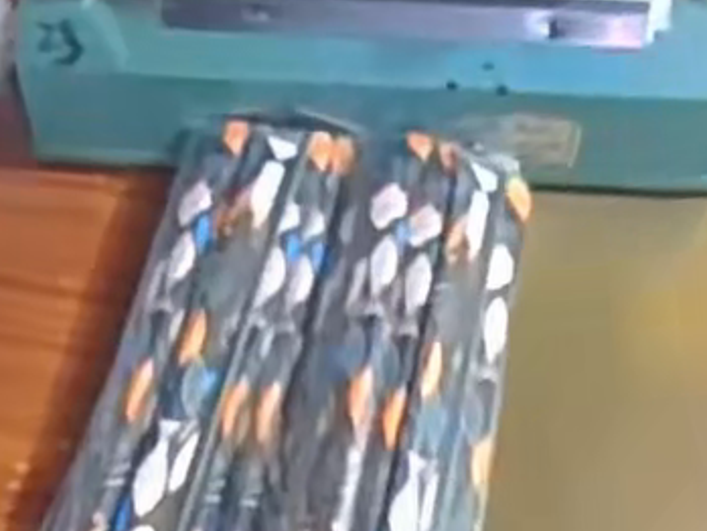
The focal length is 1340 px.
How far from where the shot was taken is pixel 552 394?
0.670 m

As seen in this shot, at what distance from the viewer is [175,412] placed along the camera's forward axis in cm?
48.9

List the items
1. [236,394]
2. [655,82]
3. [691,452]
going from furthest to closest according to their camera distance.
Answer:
[691,452], [655,82], [236,394]

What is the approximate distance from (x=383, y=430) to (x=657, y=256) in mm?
248

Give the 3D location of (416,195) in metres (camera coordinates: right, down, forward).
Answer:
(0.025, -0.028, 0.531)

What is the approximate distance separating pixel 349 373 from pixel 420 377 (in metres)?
0.027

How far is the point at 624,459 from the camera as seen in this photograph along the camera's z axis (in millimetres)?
658

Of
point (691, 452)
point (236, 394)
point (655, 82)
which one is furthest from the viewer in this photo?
point (691, 452)

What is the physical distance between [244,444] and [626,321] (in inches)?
10.20

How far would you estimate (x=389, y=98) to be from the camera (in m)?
0.566

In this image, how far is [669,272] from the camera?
665 millimetres

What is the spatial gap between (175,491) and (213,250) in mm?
98

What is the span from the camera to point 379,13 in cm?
54.5

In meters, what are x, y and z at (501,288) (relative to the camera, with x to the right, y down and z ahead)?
(0.058, 0.009, 0.520)

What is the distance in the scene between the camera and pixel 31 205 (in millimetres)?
593

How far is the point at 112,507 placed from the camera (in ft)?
1.543

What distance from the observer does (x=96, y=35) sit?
55.0 cm

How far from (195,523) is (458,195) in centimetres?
16.4

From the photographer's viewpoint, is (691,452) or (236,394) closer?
(236,394)

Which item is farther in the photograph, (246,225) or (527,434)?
(527,434)

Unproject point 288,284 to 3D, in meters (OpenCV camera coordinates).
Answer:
(-0.025, 0.007, 0.519)

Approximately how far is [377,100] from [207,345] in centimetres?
13.4
